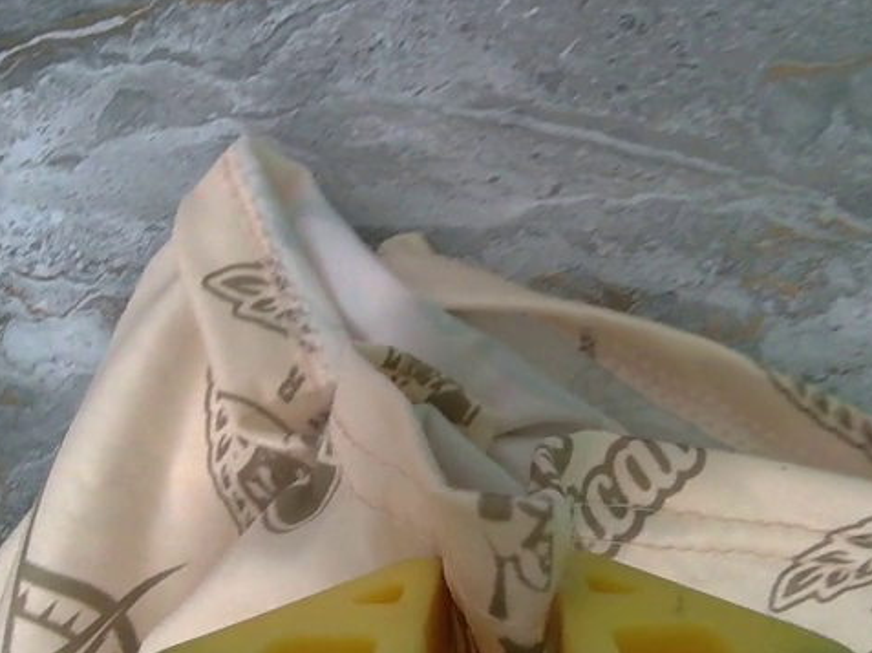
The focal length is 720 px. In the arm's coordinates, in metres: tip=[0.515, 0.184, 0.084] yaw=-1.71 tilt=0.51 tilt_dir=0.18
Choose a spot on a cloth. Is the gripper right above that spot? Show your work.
Cloth: pixel (297, 406)
Spot straight below the gripper: (496, 587)
Offset right in the picture ~ -0.043 m
Offset up in the picture ~ 0.021 m
Picture right, in the arm's axes = (cos(yaw), sin(yaw)) = (cos(-1.71), sin(-1.71)) = (-0.139, -0.990)
Picture up, in the arm's axes = (-sin(yaw), cos(yaw)) = (0.990, -0.139)
Move = offset right * picture right + offset up * picture up = -0.043 * (-0.139, -0.990) + 0.021 * (0.990, -0.139) = (0.027, 0.040) m
New position = tip + move = (0.515, 0.184) + (0.027, 0.040) = (0.542, 0.224) m
Length of the move = sqrt(0.027**2 + 0.040**2) = 0.048 m
Lined up (within 0.02 m)? 0.048 >= 0.02, so no
